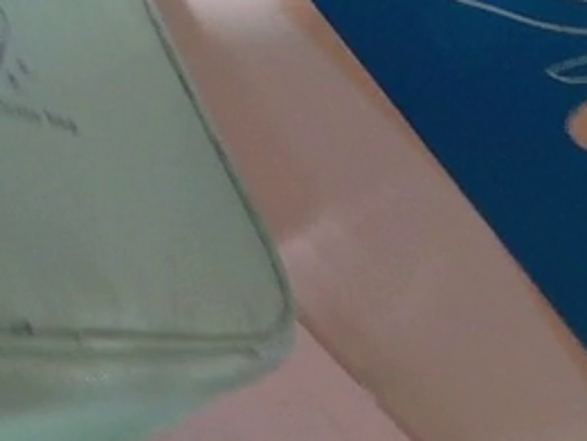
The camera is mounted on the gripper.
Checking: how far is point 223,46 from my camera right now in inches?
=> 21.0 inches.
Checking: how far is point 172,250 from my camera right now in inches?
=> 11.9 inches.
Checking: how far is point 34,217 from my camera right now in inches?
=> 9.7 inches.
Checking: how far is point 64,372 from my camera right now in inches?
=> 8.9 inches.
